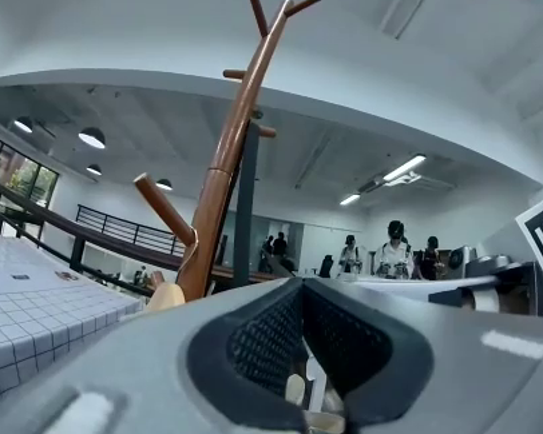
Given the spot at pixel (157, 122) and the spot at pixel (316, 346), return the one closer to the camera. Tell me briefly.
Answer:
The spot at pixel (316, 346) is in front.
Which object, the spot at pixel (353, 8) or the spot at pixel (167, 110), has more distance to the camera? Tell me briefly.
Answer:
The spot at pixel (167, 110) is the more distant one.
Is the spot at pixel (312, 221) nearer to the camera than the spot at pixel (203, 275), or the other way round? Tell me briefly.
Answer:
The spot at pixel (203, 275) sits closer.
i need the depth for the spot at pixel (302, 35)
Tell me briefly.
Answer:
I'd estimate 135 centimetres.
